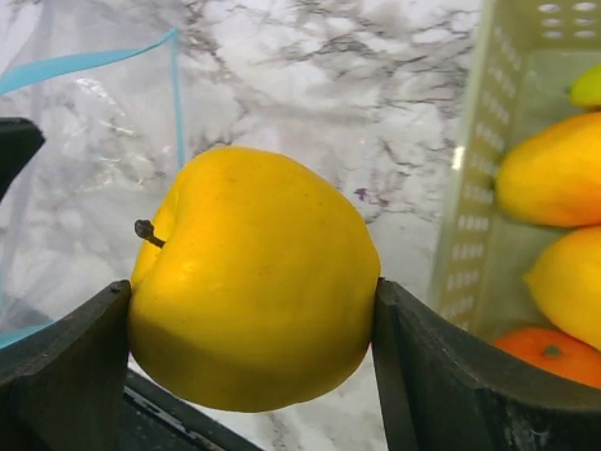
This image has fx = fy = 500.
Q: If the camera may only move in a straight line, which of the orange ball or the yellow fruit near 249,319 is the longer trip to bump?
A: The orange ball
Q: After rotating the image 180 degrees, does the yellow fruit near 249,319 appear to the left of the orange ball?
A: No
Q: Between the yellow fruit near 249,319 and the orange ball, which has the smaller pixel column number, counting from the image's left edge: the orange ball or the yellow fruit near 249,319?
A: The yellow fruit
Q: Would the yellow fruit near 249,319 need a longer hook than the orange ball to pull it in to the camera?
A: No
